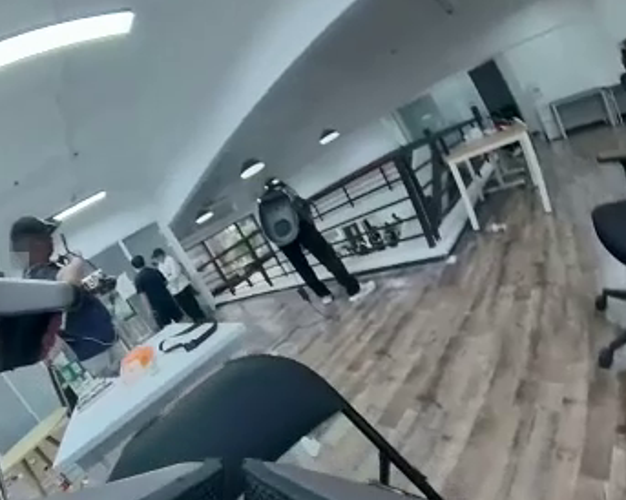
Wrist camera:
Query: Find a curved backrest. Give the pixel, then the depth in metres. Not visible? Then just say "n/a".
Result: (239, 396), 0.4 m
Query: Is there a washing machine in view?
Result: Nope
Query: What's the distance between the spot at (418, 272) and the spot at (448, 493) in metres? No need to be exact.
Result: ~2.0 m
